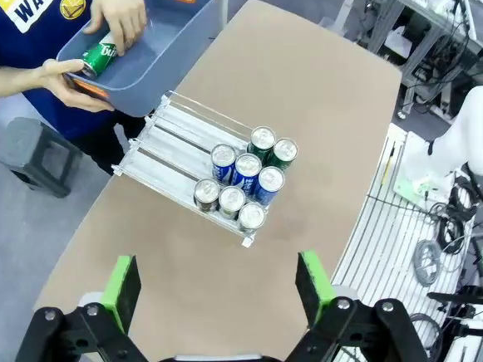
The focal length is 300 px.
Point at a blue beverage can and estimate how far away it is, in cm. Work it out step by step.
Position in the image: (247, 163)
Endpoints: (241, 187), (252, 153)
Size in the image = √((252 − 241)² + (187 − 153)²) = 36 px
Real size ≈ 7.5 cm
Distance from the camera = focal length × real size / size in the image = 300 × 7.5 / 36 = 62.5 cm
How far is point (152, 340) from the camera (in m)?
0.606
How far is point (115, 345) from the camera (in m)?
0.081
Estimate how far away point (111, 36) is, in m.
0.492
